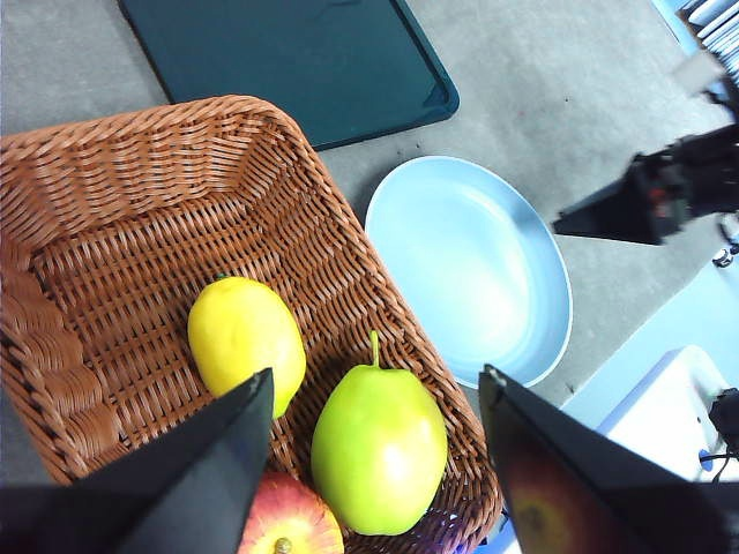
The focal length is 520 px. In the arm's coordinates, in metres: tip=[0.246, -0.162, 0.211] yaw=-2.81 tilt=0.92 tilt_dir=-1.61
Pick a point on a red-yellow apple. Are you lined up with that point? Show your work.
Red-yellow apple: at (288, 519)
Going straight down, the gripper lands at: (224, 474)
Offset right in the picture ≈ 0.023 m
Offset up in the picture ≈ -0.025 m
Picture right, in the arm's axes = (cos(yaw), sin(yaw)) = (cos(-2.81), sin(-2.81)) = (-0.946, -0.326)
Picture up, in the arm's axes = (-sin(yaw), cos(yaw)) = (0.326, -0.946)
Move = offset right * picture right + offset up * picture up = 0.023 * (-0.946, -0.326) + (-0.025) * (0.326, -0.946) = (-0.030, 0.016) m
Target = tip + move = (0.246, -0.162) + (-0.030, 0.016) = (0.216, -0.146) m
Length of the move = sqrt((-0.030)^2 + 0.016^2) = 0.034 m
Lined up (within 0.02 m)? 0.034 >= 0.02, so no
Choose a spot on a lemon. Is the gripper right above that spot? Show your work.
Lemon: at (246, 337)
Going straight down, the gripper lands at: (224, 474)
Offset right in the picture ≈ -0.008 m, after correcting for the viewing angle (in raw pixels, the point is right of the landing spot)
Offset up in the picture ≈ 0.058 m
Picture right, in the arm's axes = (cos(yaw), sin(yaw)) = (cos(-2.81), sin(-2.81)) = (-0.946, -0.326)
Picture up, in the arm's axes = (-sin(yaw), cos(yaw)) = (0.326, -0.946)
Move = offset right * picture right + offset up * picture up = -0.008 * (-0.946, -0.326) + 0.058 * (0.326, -0.946) = (0.026, -0.052) m
Target = tip + move = (0.246, -0.162) + (0.026, -0.052) = (0.272, -0.214) m
Length of the move = sqrt(0.026^2 + (-0.052)^2) = 0.058 m
Lined up (within 0.02 m)? 0.058 >= 0.02, so no
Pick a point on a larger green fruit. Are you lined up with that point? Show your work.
Larger green fruit: at (379, 450)
Going straight down, the gripper lands at: (224, 474)
Offset right in the picture ≈ 0.062 m
Offset up in the picture ≈ 0.006 m
Picture right, in the arm's axes = (cos(yaw), sin(yaw)) = (cos(-2.81), sin(-2.81)) = (-0.946, -0.326)
Picture up, in the arm's axes = (-sin(yaw), cos(yaw)) = (0.326, -0.946)
Move = offset right * picture right + offset up * picture up = 0.062 * (-0.946, -0.326) + 0.006 * (0.326, -0.946) = (-0.057, -0.026) m
Target = tip + move = (0.246, -0.162) + (-0.057, -0.026) = (0.189, -0.188) m
Length of the move = sqrt((-0.057)^2 + (-0.026)^2) = 0.063 m
Lined up (within 0.02 m)? 0.063 >= 0.02, so no
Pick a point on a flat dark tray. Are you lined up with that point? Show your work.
Flat dark tray: at (288, 64)
Going straight down, the gripper lands at: (224, 474)
Offset right in the picture ≈ 0.008 m
Offset up in the picture ≈ 0.315 m
Picture right, in the arm's axes = (cos(yaw), sin(yaw)) = (cos(-2.81), sin(-2.81)) = (-0.946, -0.326)
Picture up, in the arm's axes = (-sin(yaw), cos(yaw)) = (0.326, -0.946)
Move = offset right * picture right + offset up * picture up = 0.008 * (-0.946, -0.326) + 0.315 * (0.326, -0.946) = (0.095, -0.301) m
Target = tip + move = (0.246, -0.162) + (0.095, -0.301) = (0.341, -0.463) m
Length of the move = sqrt(0.095^2 + (-0.301)^2) = 0.316 m
Lined up (within 0.02 m)? 0.316 >= 0.02, so no
